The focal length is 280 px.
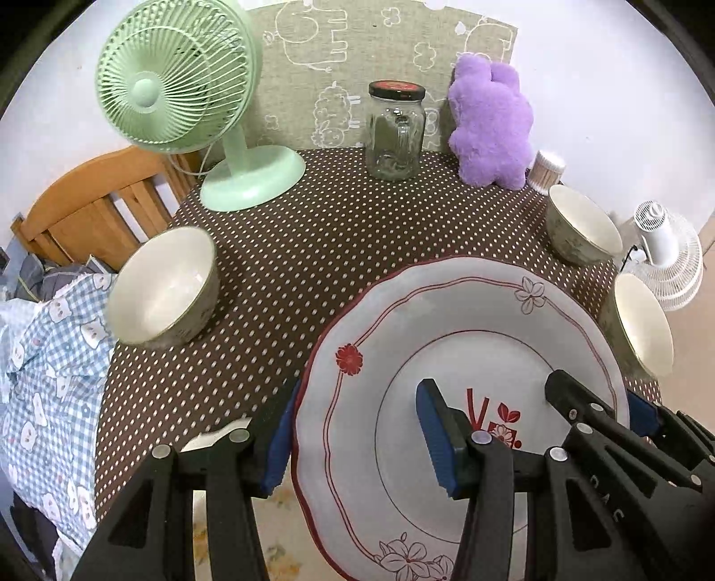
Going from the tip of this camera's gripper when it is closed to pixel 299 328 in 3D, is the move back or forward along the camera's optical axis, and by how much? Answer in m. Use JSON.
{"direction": "forward", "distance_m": 0.109}

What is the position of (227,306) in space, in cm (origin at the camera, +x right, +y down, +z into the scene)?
(-13.2, -0.5, 25.2)

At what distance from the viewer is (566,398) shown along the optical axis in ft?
0.326

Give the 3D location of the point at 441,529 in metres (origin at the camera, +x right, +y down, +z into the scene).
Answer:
(0.035, 0.095, 0.088)

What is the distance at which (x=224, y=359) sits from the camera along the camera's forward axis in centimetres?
22.3

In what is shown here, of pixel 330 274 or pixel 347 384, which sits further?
pixel 330 274

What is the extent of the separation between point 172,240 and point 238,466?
0.243 meters

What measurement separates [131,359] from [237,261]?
0.167 meters

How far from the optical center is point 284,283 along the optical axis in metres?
0.265

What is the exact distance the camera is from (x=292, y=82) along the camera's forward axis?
30.9cm

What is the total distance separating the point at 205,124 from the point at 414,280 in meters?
0.265

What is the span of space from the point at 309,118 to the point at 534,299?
17.14 inches

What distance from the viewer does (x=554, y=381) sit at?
0.376 feet

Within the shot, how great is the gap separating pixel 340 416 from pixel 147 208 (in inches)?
25.39

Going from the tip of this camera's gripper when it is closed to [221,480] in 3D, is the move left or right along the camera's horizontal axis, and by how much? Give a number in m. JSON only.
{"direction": "left", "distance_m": 0.035}

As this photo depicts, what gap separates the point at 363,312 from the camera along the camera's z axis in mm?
118

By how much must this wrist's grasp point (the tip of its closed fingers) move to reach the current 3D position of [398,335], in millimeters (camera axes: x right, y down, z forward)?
(18, -23, -6)

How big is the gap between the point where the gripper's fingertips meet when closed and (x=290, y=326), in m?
0.128

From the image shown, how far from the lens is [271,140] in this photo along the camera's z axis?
15.68 inches

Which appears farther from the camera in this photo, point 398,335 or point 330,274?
point 330,274

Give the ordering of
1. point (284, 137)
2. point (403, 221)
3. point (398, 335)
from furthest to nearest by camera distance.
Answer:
point (284, 137), point (403, 221), point (398, 335)

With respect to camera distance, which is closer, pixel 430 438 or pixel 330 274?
pixel 430 438

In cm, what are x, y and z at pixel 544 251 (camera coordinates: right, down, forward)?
(24.3, -7.8, 29.6)

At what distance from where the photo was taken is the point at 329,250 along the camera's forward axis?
0.287 metres

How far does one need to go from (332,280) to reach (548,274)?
0.256m

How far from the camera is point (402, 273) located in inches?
4.95

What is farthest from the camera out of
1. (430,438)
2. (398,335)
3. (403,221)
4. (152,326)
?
(403,221)
